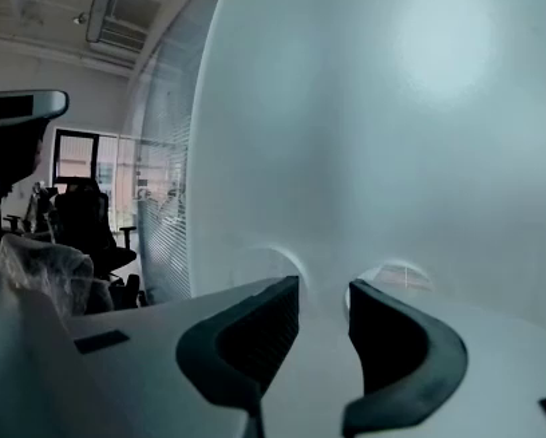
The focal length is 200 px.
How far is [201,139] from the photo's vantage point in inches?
24.35

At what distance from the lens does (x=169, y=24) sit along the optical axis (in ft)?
3.907

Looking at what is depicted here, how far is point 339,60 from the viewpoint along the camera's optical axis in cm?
28.2

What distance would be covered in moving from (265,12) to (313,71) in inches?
12.16

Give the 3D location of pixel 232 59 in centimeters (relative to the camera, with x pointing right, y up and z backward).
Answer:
(-14.9, 45.7, -49.9)

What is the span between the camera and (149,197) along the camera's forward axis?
49.95 inches

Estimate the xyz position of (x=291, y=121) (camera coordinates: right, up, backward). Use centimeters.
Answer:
(2.9, 19.2, -37.2)

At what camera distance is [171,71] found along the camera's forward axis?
3.162 ft

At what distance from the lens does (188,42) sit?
2.667 feet

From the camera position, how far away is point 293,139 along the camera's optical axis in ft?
1.225

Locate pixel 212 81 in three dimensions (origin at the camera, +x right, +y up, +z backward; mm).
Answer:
(-222, 431, -576)

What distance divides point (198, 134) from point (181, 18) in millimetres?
1202

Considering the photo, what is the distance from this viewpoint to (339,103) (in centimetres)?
29.8

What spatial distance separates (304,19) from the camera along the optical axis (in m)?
0.317
